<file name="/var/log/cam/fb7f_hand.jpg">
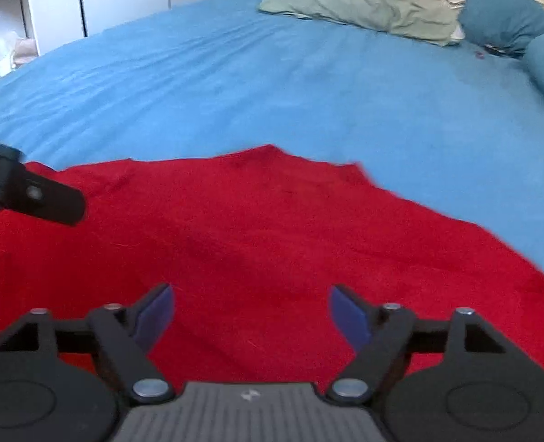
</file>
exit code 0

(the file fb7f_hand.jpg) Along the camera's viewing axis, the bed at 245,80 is 21.5 in out.
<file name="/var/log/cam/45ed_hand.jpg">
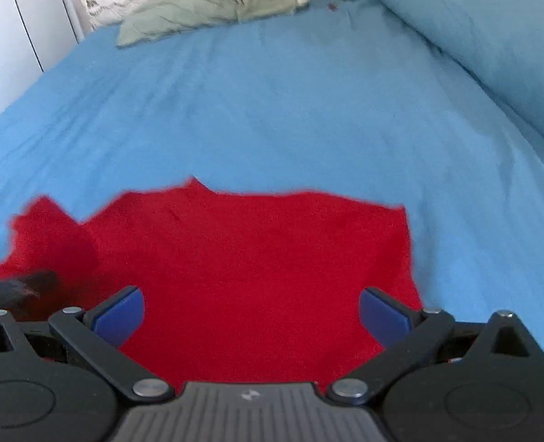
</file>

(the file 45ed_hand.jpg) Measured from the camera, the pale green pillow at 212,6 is 35.4 in away.
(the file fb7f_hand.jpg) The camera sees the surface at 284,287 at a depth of 8.8 in.
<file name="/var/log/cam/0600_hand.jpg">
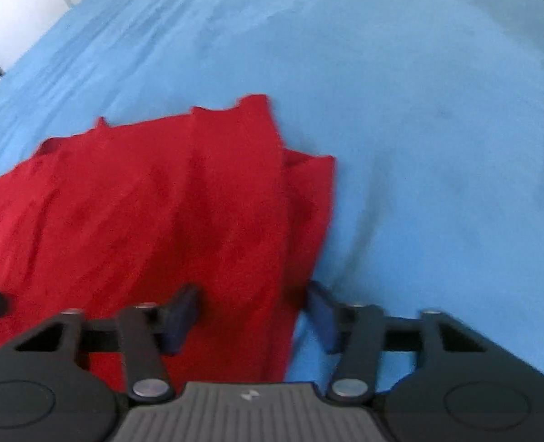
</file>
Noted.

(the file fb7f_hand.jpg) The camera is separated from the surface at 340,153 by 14.7 in.
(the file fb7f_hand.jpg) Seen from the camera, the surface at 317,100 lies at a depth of 19.6 in.
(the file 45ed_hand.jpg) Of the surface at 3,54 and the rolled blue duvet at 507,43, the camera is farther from the surface at 3,54.
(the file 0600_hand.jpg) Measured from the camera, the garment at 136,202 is 7.3 in away.
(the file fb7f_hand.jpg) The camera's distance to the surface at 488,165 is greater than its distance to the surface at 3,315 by 8.0 in.
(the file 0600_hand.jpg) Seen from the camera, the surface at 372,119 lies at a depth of 7.7 in.
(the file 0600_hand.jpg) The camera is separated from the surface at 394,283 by 5.4 in.
